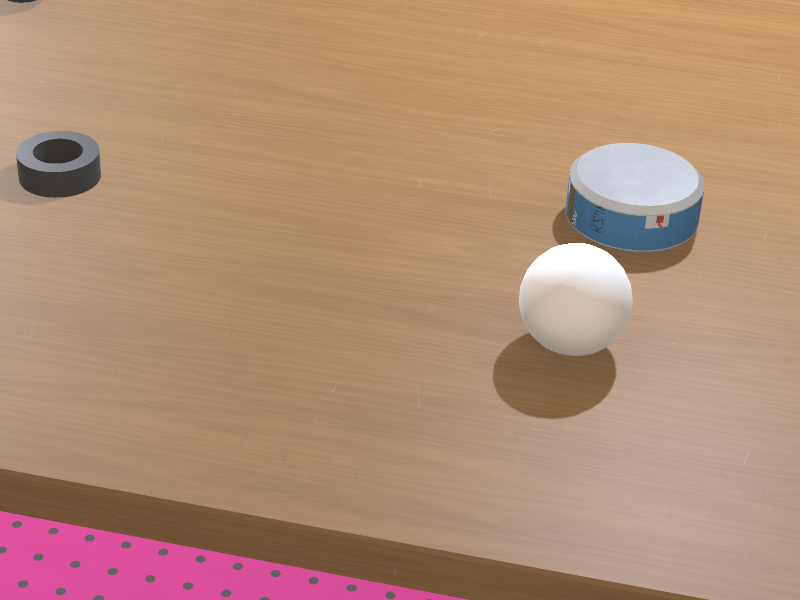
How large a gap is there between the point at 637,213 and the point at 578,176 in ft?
0.161

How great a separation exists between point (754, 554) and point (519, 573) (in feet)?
0.388

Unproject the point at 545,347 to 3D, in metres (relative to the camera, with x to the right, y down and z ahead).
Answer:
(0.082, 0.027, 0.966)

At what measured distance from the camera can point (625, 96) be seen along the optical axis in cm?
123.5

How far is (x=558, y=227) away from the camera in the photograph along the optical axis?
1.087m

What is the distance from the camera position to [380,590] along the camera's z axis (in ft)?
6.775

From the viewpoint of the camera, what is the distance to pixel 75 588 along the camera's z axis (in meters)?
2.046

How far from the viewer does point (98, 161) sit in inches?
43.41

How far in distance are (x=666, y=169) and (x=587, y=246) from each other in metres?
0.152

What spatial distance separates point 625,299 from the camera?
947 millimetres

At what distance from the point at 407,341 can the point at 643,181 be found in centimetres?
19.9

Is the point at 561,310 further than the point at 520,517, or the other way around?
the point at 561,310

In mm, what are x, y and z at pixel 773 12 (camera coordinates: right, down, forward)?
(297, -229, 1361)

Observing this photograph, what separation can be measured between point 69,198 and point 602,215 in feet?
1.109

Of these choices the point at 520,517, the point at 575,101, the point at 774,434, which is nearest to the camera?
the point at 520,517

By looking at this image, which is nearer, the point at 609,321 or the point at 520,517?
the point at 520,517

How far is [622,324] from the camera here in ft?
3.121

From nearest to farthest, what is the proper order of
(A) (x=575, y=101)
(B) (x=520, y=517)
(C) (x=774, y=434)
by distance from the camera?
(B) (x=520, y=517)
(C) (x=774, y=434)
(A) (x=575, y=101)

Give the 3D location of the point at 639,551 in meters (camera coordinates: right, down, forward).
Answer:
(0.118, 0.124, 0.846)

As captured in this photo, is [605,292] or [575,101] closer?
[605,292]

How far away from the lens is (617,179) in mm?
1070

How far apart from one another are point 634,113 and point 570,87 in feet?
0.183

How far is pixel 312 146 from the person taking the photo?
115.8cm
